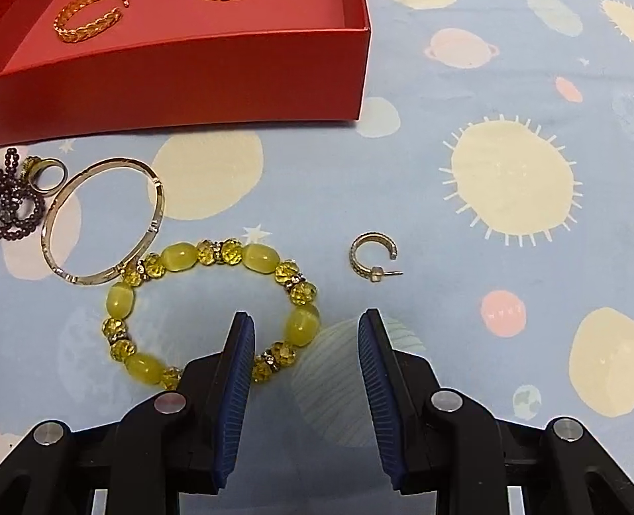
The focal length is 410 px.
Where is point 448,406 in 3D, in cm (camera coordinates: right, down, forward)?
(2.7, 3.1, 7.9)

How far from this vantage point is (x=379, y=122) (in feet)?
0.583

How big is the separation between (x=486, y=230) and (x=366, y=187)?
5.2 cm

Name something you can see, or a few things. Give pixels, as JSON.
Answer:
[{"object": "gold bangle", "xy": [104, 230]}, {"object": "yellow bead bracelet", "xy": [194, 256]}]

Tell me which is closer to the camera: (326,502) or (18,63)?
(326,502)

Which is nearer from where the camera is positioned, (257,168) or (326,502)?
(326,502)

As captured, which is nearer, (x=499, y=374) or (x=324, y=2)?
(x=499, y=374)

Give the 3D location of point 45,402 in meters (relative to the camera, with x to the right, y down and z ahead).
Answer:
(-0.105, 0.059, 0.128)

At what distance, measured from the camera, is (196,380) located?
87mm

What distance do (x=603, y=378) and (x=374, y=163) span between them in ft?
0.435

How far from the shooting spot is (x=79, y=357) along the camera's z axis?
13.6 centimetres

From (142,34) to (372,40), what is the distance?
0.138 metres

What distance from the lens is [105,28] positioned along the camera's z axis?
0.688ft

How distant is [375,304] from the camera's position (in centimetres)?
14.5

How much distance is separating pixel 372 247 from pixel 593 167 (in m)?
0.123

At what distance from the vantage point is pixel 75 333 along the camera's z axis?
0.140 m

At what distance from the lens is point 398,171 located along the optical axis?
0.167 meters

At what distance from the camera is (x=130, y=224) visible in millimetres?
159
